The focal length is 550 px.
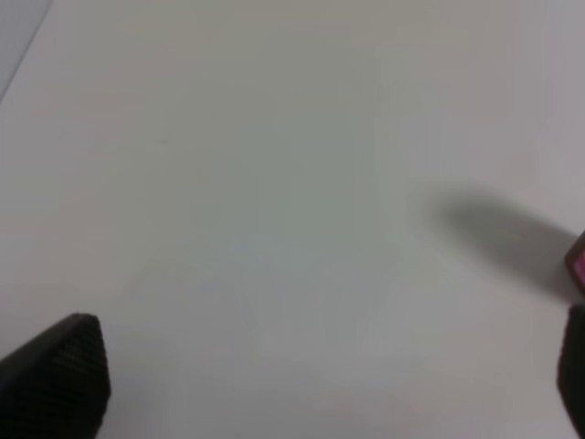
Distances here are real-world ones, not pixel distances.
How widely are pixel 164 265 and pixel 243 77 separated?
0.642 ft

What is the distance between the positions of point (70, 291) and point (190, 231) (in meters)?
0.081

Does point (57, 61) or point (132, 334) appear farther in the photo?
point (57, 61)

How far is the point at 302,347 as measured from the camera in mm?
317

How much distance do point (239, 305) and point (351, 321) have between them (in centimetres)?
6.8

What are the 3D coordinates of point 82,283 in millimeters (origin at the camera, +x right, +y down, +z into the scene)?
(-128, 41, 343)

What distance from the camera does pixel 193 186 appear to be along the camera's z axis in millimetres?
395

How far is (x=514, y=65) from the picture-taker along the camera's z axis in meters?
0.486

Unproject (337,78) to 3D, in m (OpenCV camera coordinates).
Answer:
(0.039, -0.117, 0.472)

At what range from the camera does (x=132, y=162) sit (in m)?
0.409

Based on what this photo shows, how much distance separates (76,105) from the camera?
448 mm

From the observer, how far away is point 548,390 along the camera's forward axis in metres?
0.304

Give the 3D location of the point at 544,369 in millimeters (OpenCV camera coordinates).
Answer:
(140, 85, 311)

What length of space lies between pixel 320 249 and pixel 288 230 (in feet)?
0.085

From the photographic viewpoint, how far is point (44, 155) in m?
0.413

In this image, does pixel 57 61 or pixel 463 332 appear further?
pixel 57 61

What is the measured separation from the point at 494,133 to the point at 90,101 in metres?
0.320

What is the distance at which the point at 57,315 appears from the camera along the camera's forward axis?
0.329 metres

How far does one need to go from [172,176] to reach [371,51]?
8.60 inches

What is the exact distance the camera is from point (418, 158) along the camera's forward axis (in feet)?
1.358
